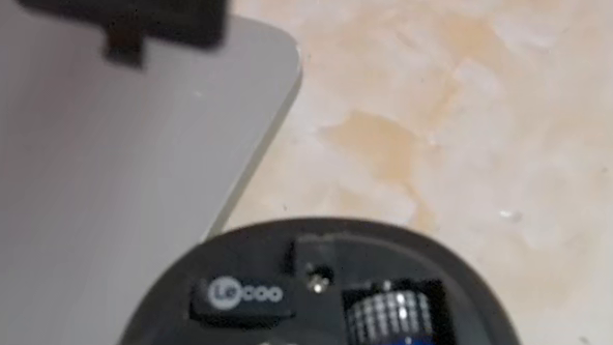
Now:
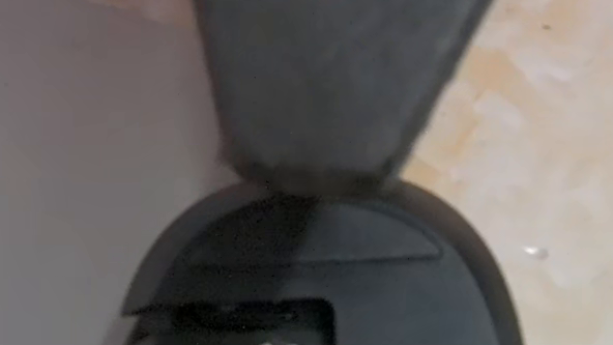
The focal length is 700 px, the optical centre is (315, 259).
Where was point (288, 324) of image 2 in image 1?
moved
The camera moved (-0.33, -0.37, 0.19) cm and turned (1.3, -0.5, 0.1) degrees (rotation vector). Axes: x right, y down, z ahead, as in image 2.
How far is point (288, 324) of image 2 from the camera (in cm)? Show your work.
Match in image 1: it moved, so can't triangulate
Depth ~ 9.9 cm
